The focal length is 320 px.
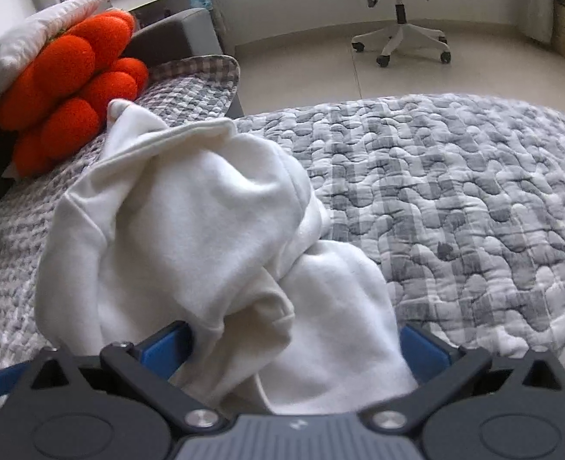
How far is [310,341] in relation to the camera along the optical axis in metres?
0.142

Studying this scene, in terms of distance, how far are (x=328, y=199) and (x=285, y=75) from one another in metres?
1.541

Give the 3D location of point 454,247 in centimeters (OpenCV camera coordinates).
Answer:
(9.9, 0.9, 16.7)

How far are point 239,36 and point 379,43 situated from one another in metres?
0.997

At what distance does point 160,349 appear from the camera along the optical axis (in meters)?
0.099

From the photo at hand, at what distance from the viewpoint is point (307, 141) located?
280mm

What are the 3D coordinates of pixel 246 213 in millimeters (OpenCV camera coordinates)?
(-15, -7, 137)

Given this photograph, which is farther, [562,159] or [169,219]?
[562,159]

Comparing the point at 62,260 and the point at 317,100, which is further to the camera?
the point at 317,100

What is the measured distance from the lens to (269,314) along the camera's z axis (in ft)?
0.440

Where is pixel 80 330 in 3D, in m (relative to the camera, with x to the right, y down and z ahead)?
(-0.096, 0.045, 0.125)

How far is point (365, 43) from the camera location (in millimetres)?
1569

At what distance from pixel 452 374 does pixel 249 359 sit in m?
0.088

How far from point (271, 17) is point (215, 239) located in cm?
223.7

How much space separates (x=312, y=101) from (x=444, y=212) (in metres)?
1.190

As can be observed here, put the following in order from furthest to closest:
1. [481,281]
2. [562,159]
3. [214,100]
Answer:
1. [214,100]
2. [562,159]
3. [481,281]

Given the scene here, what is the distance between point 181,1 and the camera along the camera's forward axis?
1.439 meters

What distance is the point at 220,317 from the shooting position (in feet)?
0.414

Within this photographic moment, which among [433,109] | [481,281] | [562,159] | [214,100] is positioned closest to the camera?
[481,281]

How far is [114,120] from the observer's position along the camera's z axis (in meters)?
0.214

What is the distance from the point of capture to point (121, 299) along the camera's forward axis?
5.21 inches

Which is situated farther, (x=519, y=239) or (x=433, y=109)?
(x=433, y=109)

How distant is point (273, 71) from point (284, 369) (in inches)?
69.46
